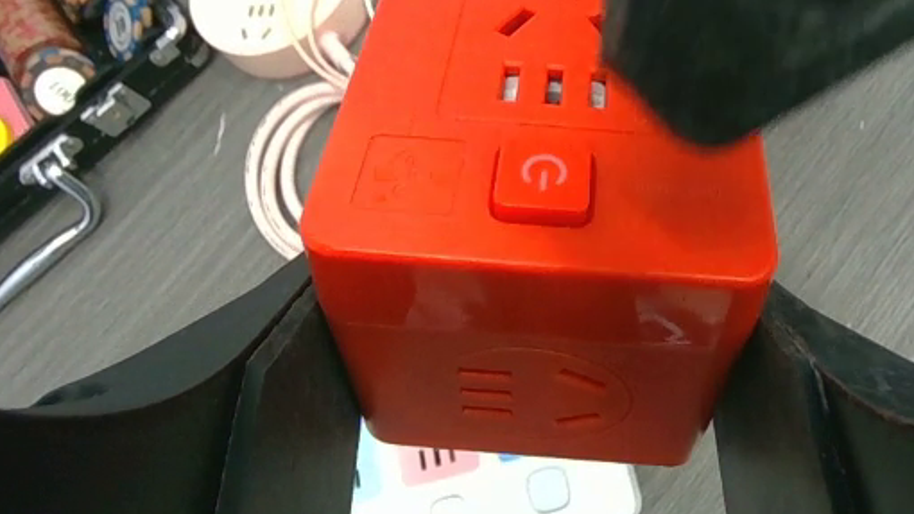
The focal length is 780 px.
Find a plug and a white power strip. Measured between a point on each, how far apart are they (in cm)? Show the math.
Plug: pixel (538, 244), depth ≈ 9.3 cm
White power strip: pixel (454, 509), depth ≈ 30.4 cm
Gap in the image plane ≈ 13.2 cm
Depth gap = 30.4 - 9.3 = 21.1 cm
Distance = sqrt(gap in the image plane^2 + depth gap^2) = sqrt(13.2^2 + 21.1^2) = 24.9 cm
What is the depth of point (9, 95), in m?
0.446
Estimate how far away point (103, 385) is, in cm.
7.6
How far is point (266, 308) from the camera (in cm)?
10.2
